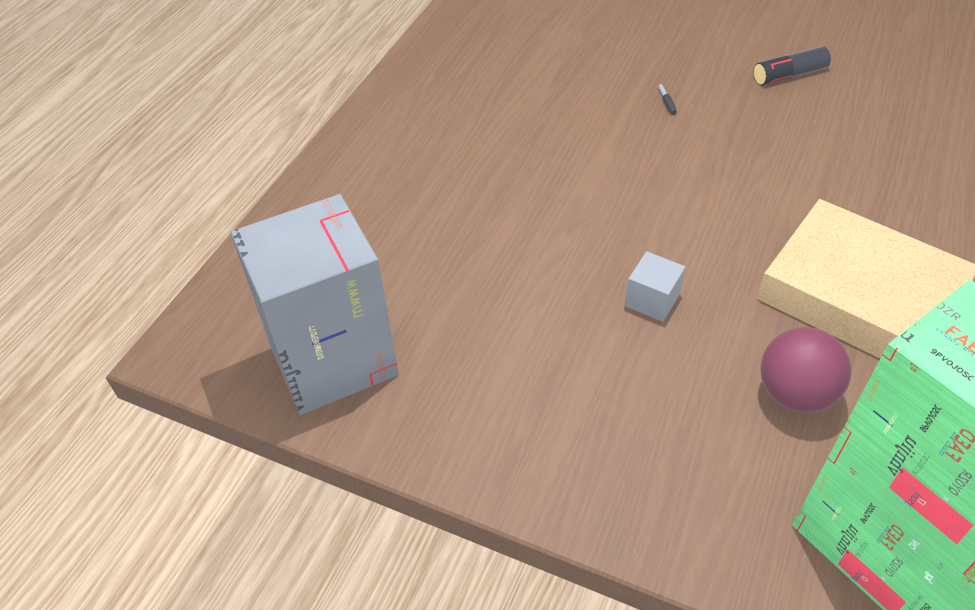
1. Could you tell me whether the box located at x=319, y=301 would fit into a gap 20 cm wide? Answer yes or no.
yes
2. How far apart, point to point, are the battery located at x=791, y=65 and the box located at x=319, y=301? Round it.
53 cm
3. Please tell me the depth of the battery as seen from the camera. Round it.
82 cm
4. How long do you think the box located at x=319, y=301 is? Round it.
14 cm
